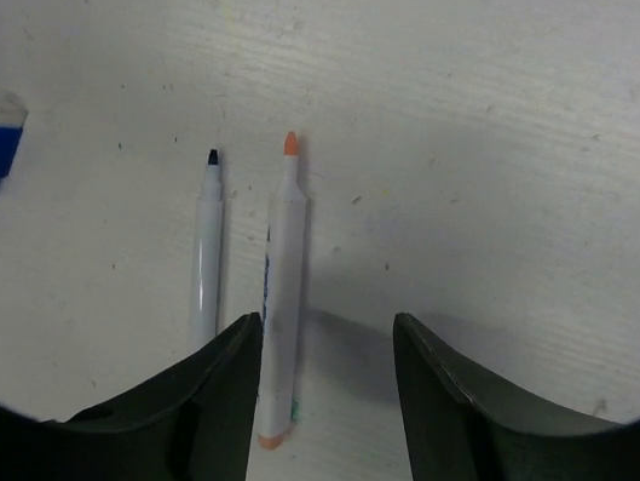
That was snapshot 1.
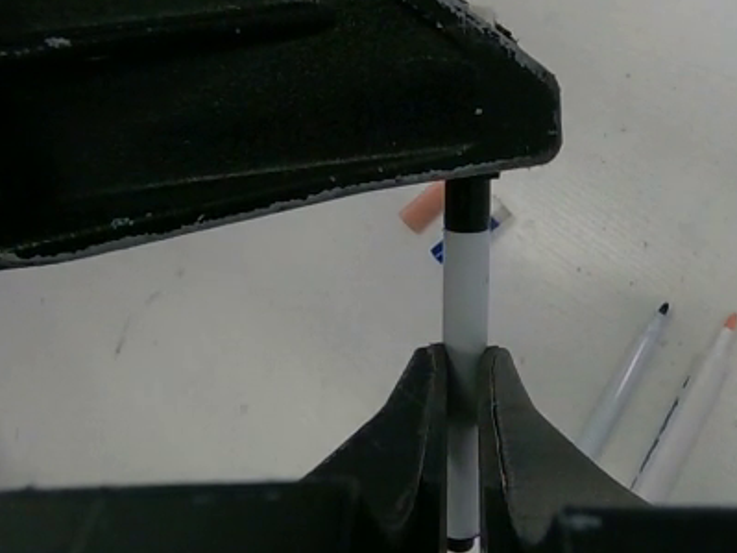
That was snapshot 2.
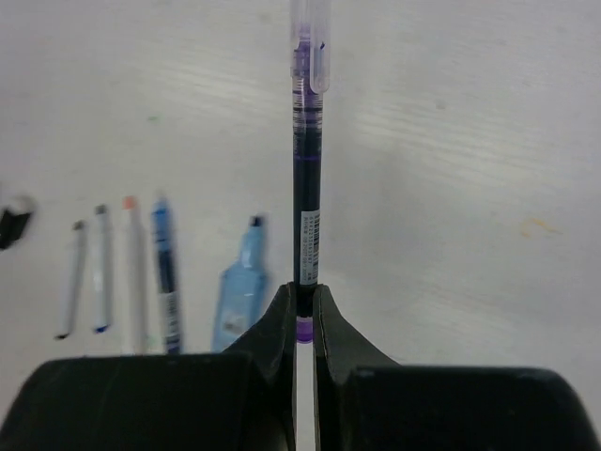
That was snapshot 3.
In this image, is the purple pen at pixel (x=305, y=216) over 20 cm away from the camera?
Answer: No.
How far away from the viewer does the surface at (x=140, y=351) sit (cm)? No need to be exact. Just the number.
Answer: 25
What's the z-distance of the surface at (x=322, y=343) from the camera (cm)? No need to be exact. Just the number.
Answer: 9
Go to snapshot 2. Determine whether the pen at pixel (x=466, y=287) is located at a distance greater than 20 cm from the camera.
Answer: No.
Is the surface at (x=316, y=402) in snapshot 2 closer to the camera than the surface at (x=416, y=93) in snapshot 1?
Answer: No.
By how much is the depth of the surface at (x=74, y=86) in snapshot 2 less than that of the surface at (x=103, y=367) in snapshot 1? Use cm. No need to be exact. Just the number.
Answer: 11
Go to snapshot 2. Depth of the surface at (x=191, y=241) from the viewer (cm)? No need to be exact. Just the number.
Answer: 43
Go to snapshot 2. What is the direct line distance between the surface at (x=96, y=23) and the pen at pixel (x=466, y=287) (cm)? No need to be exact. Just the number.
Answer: 7
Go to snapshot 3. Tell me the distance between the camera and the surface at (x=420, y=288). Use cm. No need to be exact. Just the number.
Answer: 21
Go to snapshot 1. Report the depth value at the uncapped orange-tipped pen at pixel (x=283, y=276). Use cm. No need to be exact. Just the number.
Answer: 17
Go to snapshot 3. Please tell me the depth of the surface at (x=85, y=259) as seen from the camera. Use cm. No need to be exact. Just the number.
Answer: 24
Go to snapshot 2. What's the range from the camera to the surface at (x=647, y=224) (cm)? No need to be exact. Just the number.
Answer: 30
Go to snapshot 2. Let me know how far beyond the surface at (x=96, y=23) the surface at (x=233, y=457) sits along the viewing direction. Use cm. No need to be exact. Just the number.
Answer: 28
